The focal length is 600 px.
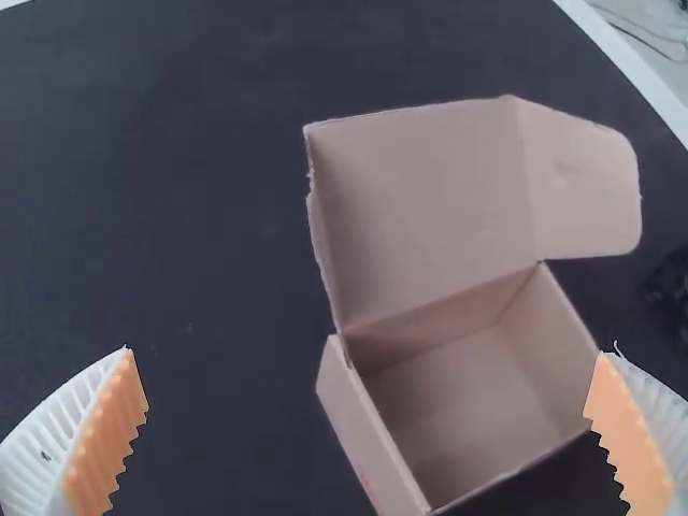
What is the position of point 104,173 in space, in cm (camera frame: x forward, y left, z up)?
(50.8, 25.3, 9.1)

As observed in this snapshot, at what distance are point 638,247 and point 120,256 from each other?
0.53 m

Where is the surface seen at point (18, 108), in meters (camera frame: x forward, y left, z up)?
(0.534, 0.400, 0.183)

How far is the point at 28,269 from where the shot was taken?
1.419 ft

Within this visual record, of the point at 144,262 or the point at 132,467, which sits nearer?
the point at 132,467

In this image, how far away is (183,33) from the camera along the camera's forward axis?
2.143 ft

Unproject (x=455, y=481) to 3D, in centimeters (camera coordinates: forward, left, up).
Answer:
(41.0, -6.2, -15.6)

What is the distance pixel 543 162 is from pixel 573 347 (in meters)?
0.14

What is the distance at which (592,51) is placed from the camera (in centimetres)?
85.2

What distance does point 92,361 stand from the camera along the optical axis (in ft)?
1.32

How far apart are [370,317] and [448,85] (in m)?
0.42

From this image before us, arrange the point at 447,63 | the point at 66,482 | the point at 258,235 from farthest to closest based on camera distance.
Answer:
the point at 447,63, the point at 258,235, the point at 66,482

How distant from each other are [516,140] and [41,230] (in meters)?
0.41

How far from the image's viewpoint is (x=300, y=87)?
62.8cm

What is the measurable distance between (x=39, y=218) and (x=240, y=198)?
19.7 centimetres

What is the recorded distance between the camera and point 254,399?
0.42m

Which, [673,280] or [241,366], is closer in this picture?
[241,366]

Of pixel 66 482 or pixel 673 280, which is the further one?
pixel 673 280

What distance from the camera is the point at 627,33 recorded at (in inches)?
135.33

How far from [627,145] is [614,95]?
50.4cm

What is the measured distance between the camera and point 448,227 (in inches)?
14.94

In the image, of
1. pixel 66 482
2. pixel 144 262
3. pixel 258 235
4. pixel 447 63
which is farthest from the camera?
pixel 447 63

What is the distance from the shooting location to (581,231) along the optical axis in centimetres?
39.1
